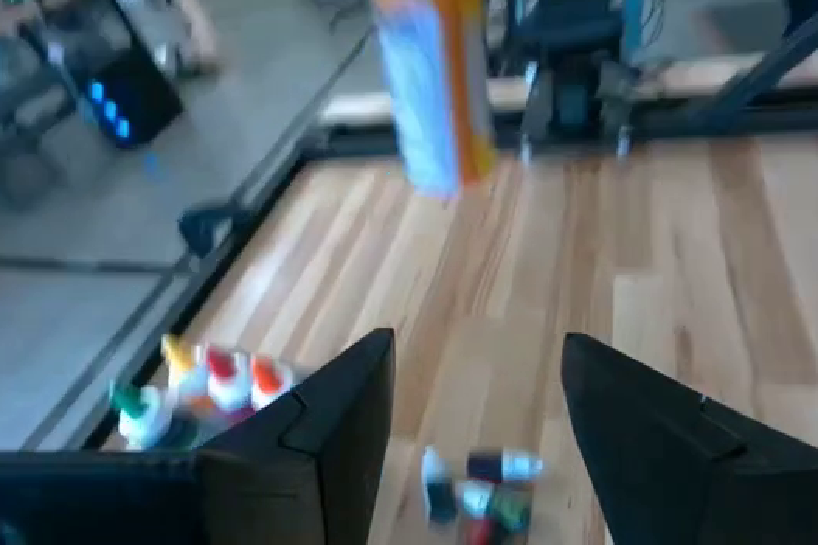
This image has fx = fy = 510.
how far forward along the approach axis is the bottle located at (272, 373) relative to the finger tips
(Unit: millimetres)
160 mm
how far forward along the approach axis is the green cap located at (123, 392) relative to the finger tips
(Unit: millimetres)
158 mm
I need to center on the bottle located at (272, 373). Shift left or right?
left
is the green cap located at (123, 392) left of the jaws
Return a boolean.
true
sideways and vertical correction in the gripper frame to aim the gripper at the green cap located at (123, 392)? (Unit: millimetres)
left: 201 mm, then down: 115 mm
